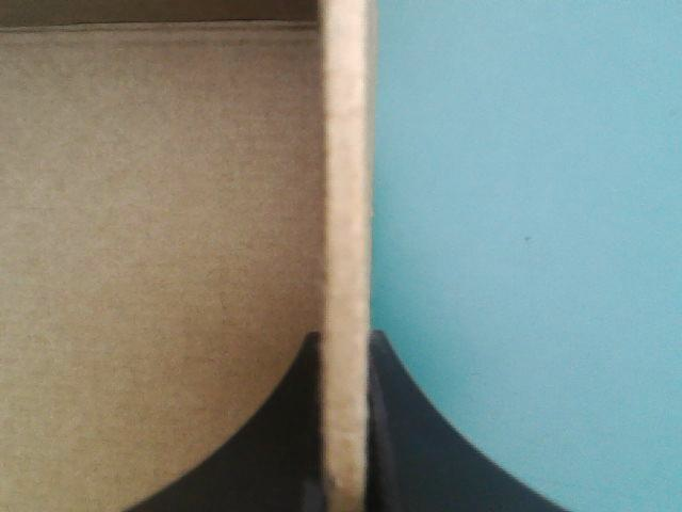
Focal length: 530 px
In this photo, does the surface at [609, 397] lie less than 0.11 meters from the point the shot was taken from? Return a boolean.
false
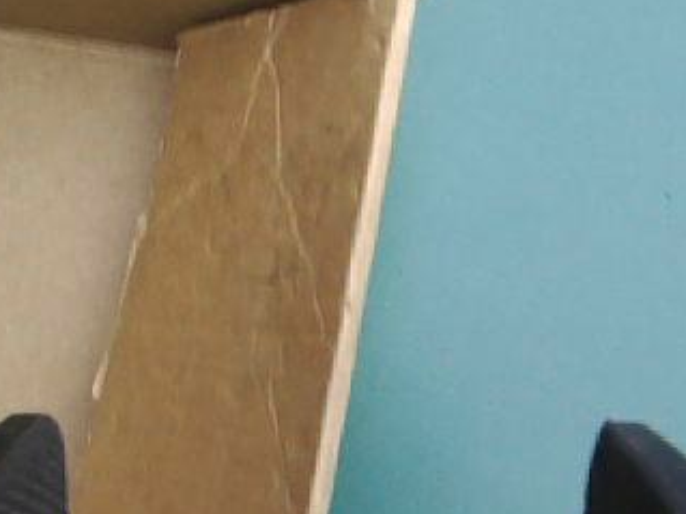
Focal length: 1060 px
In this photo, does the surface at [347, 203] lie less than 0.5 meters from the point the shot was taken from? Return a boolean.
true
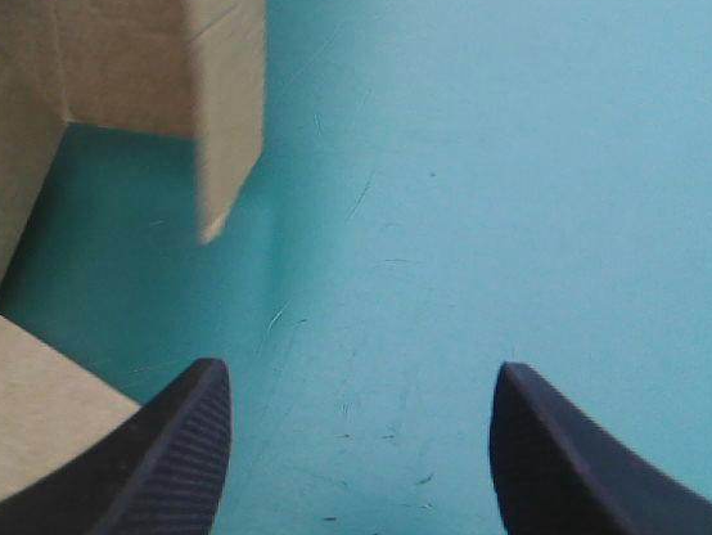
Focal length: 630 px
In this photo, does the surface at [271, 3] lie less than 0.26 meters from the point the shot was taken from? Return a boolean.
false
